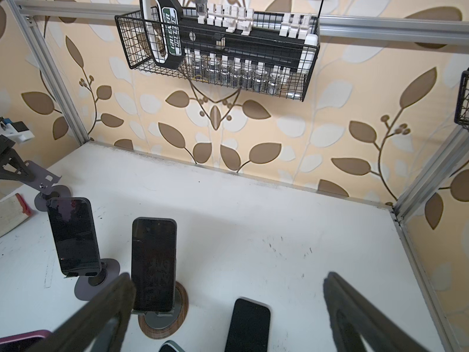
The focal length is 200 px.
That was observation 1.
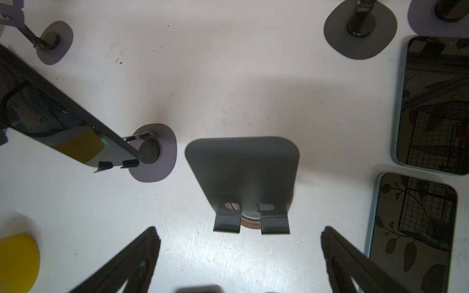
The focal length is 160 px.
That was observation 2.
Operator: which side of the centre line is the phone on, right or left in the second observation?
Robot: left
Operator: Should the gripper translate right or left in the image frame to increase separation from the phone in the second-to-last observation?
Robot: right
